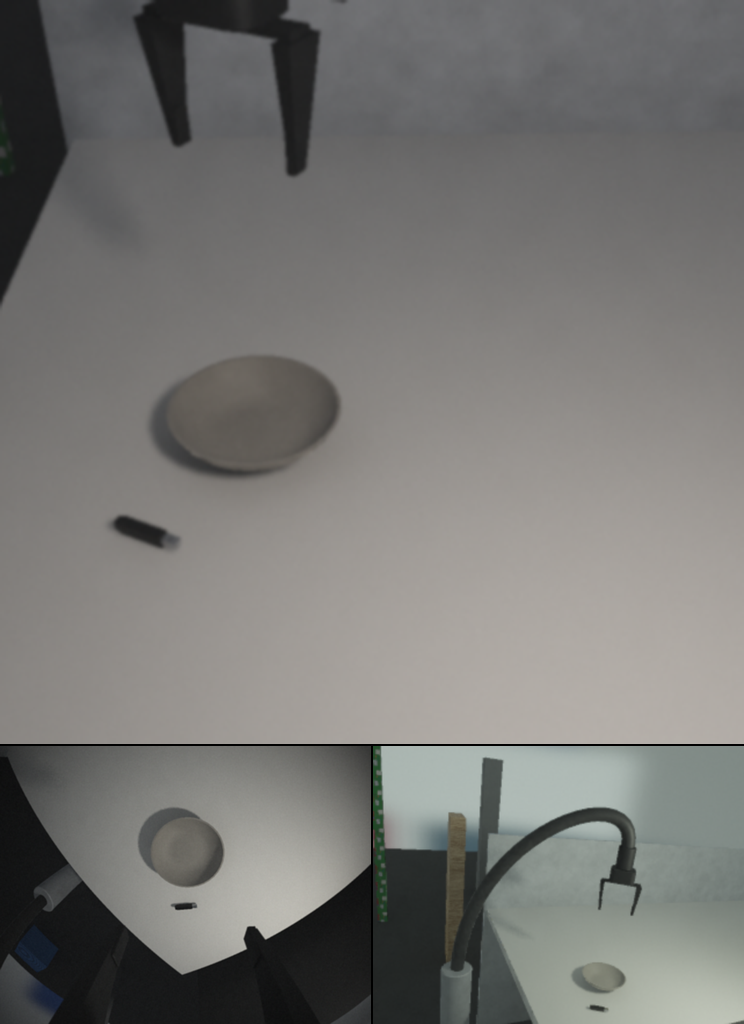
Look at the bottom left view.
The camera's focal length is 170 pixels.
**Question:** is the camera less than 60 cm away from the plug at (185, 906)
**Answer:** yes

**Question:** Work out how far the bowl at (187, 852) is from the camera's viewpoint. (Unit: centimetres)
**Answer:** 33.8

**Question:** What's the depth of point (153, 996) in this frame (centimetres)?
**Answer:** 198.6

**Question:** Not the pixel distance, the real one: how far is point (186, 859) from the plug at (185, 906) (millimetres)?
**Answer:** 113

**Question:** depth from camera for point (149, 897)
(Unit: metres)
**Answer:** 0.393

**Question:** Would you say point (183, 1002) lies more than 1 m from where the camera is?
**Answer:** yes

